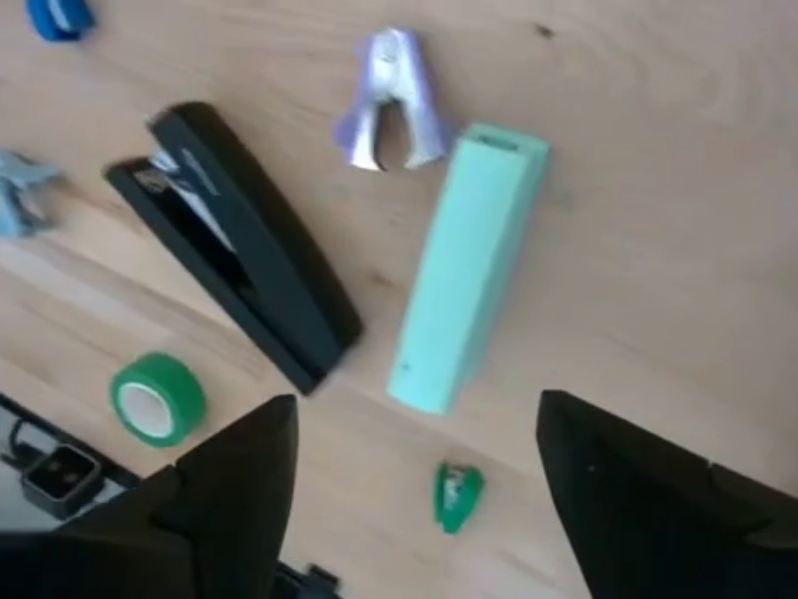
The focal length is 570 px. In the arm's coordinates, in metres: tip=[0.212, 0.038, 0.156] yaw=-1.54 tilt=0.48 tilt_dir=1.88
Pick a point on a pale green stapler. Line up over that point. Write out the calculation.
Pale green stapler: at (496, 166)
Going straight down, the gripper lands at: (560, 199)
Offset right in the image ~ -0.020 m
Offset up in the image ~ 0.019 m
Image right, in the arm's axes = (cos(yaw), sin(yaw)) = (cos(-1.54), sin(-1.54)) = (0.031, -1.000)
Image up, in the arm's axes = (-sin(yaw), cos(yaw)) = (1.000, 0.031)
Move = offset right * image right + offset up * image up = -0.020 * (0.031, -1.000) + 0.019 * (1.000, 0.031) = (0.018, 0.021) m
Goal = tip + move = (0.212, 0.038) + (0.018, 0.021) = (0.230, 0.059) m
Distance to move = sqrt(0.018**2 + 0.021**2) = 0.028 m
Lined up already (within 0.02 m)? 0.028 >= 0.02, so no
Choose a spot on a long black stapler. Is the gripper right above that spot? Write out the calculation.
Long black stapler: at (198, 191)
Going straight down, the gripper lands at: (560, 199)
Offset right in the image ~ -0.164 m
Offset up in the image ~ -0.007 m
Image right, in the arm's axes = (cos(yaw), sin(yaw)) = (cos(-1.54), sin(-1.54)) = (0.031, -1.000)
Image up, in the arm's axes = (-sin(yaw), cos(yaw)) = (1.000, 0.031)
Move = offset right * image right + offset up * image up = -0.164 * (0.031, -1.000) + (-0.007) * (1.000, 0.031) = (-0.012, 0.164) m
Goal = tip + move = (0.212, 0.038) + (-0.012, 0.164) = (0.200, 0.202) m
Distance to move = sqrt((-0.012)**2 + 0.164**2) = 0.164 m
Lined up (within 0.02 m)? 0.164 >= 0.02, so no
